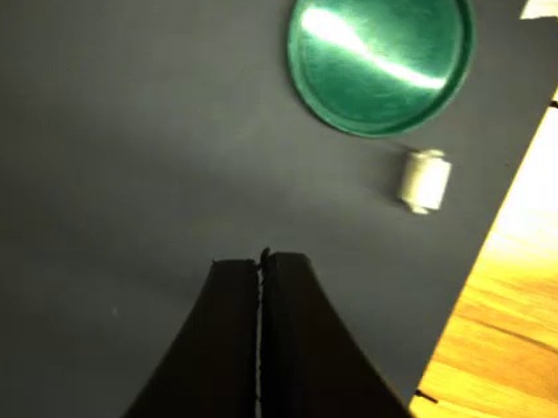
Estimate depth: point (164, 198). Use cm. approximately 33 centimetres
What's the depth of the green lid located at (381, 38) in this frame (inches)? approximately 13 inches
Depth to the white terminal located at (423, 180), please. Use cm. approximately 33 centimetres
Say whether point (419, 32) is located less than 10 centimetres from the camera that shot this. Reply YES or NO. NO
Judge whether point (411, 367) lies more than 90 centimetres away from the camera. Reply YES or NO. NO
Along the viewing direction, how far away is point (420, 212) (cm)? approximately 34 centimetres
